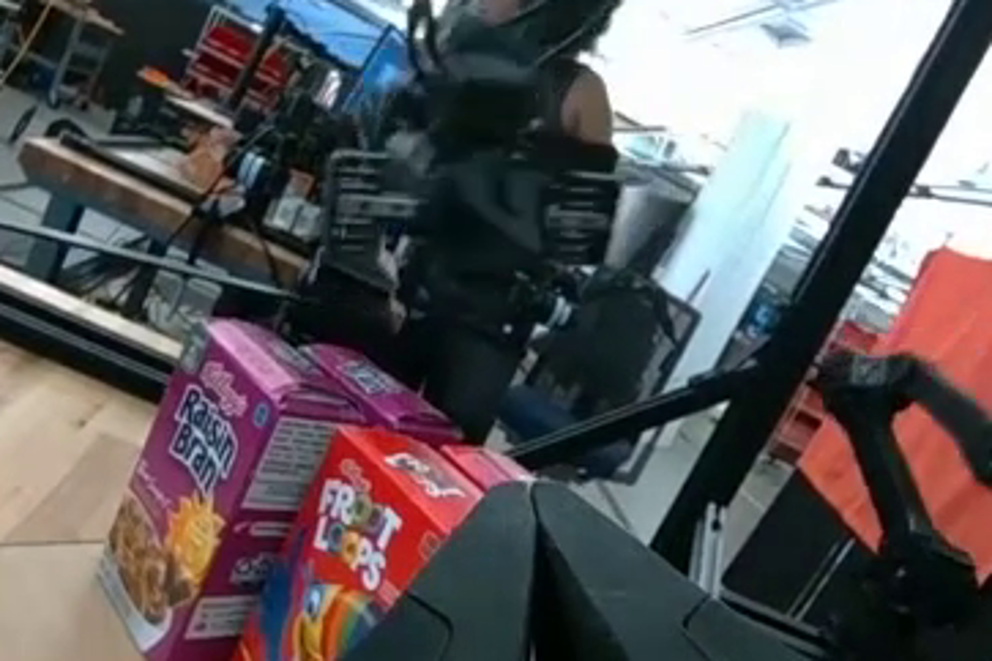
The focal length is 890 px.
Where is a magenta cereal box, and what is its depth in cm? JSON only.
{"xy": [252, 408], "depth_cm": 32.4}
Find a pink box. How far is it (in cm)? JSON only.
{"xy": [400, 411], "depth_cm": 36.7}
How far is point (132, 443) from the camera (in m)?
0.630
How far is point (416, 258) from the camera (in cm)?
51.5
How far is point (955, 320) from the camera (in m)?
3.308
